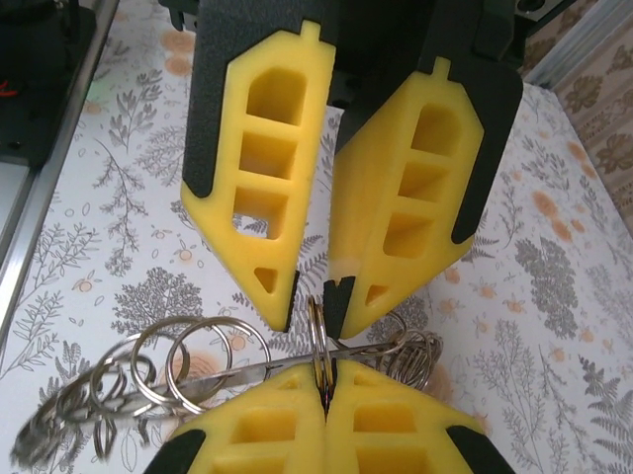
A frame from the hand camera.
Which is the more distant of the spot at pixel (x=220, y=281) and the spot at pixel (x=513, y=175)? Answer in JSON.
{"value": "spot at pixel (x=513, y=175)"}
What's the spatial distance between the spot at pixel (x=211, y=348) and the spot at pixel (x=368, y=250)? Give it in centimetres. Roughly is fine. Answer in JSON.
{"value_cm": 23}
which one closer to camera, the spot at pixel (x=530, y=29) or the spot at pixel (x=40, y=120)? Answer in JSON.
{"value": "spot at pixel (x=530, y=29)"}
